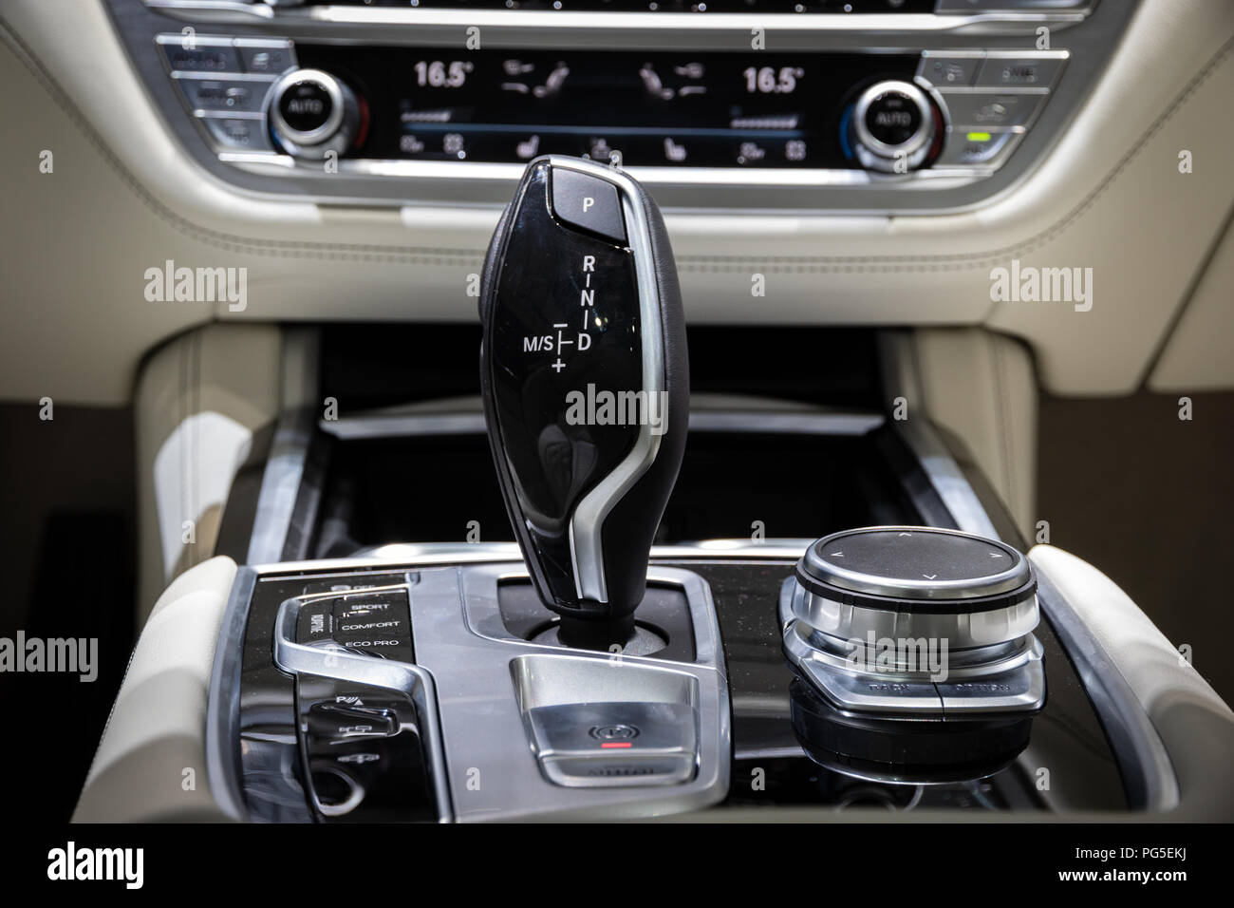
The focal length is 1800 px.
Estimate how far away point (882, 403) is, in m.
0.65
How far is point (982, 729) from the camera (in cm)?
43.0
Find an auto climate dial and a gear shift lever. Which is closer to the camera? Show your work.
Auto climate dial: at (892, 127), depth ≈ 61.9 cm
Gear shift lever: at (584, 387), depth ≈ 44.0 cm
Comparison: 44.0 < 61.9
Closer to the camera: gear shift lever
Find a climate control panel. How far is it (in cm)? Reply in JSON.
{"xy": [616, 103], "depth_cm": 62.3}
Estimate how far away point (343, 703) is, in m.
0.44
